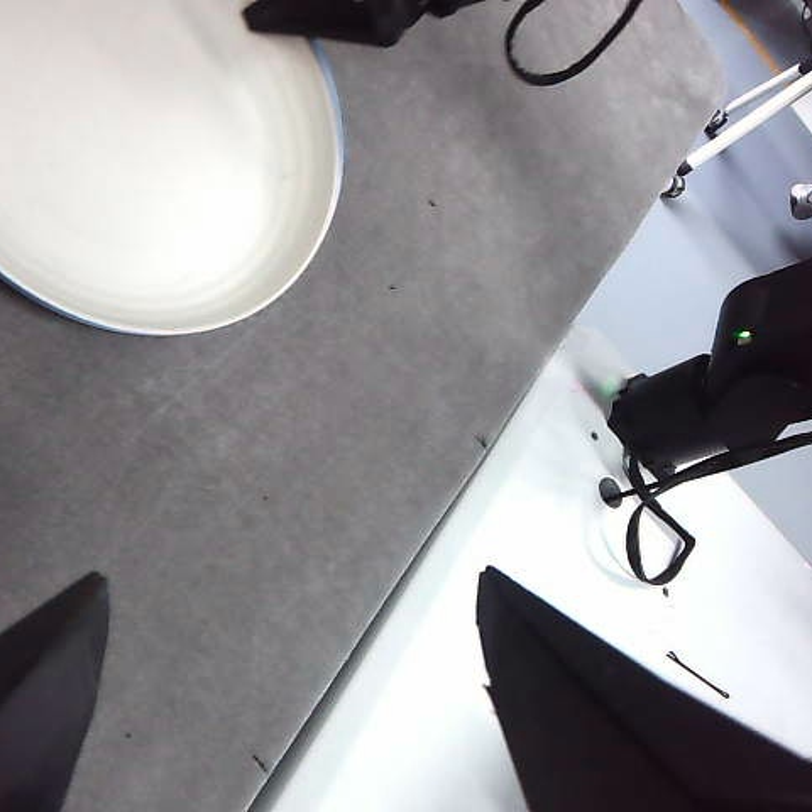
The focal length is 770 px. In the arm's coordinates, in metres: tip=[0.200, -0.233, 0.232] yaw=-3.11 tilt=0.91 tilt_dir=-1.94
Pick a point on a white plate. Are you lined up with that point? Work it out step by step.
White plate: pixel (134, 156)
Spot straight below the gripper: (55, 705)
Offset right in the picture ≈ 0.002 m
Offset up in the picture ≈ 0.257 m
Picture right, in the arm's axes = (cos(yaw), sin(yaw)) = (cos(-3.11), sin(-3.11)) = (-1.000, -0.032)
Picture up, in the arm's axes = (-sin(yaw), cos(yaw)) = (0.032, -1.000)
Move = offset right · picture right + offset up · picture up = 0.002 · (-1.000, -0.032) + 0.257 · (0.032, -1.000) = (0.006, -0.257) m
Goal = tip + move = (0.200, -0.233) + (0.006, -0.257) = (0.206, -0.490) m
Length of the move = √(0.006² + (-0.257)²) = 0.257 m
Lined up (within 0.02 m)? 0.257 ≥ 0.02, so no
